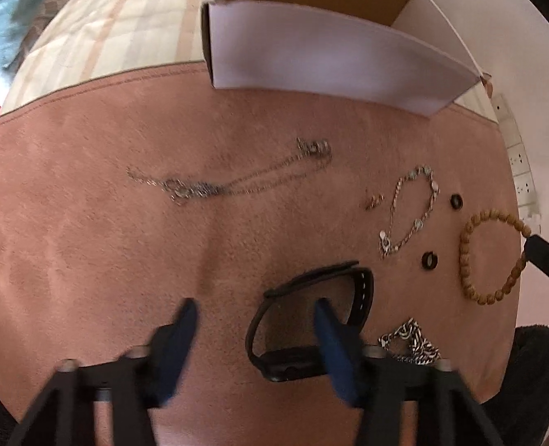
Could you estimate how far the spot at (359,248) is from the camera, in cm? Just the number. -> 14.6
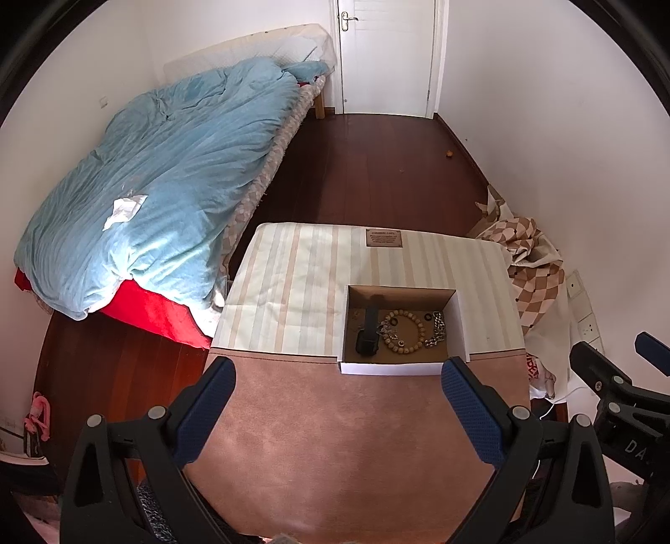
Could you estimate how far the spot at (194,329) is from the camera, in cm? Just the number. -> 57.6
